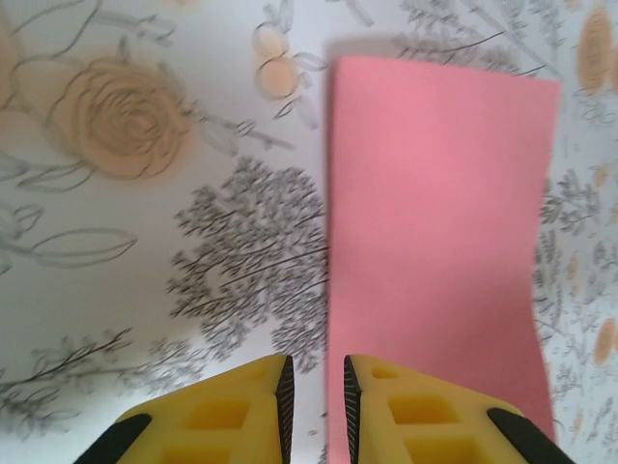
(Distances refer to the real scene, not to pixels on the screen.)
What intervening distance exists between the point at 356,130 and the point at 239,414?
0.092 metres

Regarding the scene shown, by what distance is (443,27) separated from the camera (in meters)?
0.142

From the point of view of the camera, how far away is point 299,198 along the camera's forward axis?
0.118 metres

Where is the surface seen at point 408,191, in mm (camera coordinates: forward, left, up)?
(141, -36, 15)

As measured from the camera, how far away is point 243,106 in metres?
0.103

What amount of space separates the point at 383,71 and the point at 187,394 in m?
0.112

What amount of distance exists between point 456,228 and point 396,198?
0.123 feet

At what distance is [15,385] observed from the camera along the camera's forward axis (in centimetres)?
8.3

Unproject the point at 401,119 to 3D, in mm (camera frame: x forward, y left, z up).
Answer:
(133, -32, 40)

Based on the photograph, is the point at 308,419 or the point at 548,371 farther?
the point at 548,371

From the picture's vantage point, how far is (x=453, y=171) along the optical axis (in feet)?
0.496

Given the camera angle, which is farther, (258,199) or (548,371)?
(548,371)

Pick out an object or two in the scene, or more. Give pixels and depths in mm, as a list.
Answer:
- bench [145, 290]: 96 mm

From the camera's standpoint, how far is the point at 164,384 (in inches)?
4.02

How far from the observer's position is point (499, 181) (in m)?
0.169

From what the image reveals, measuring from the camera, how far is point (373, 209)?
134 millimetres

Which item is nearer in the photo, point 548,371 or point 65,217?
point 65,217

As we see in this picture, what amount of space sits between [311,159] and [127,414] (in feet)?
0.271
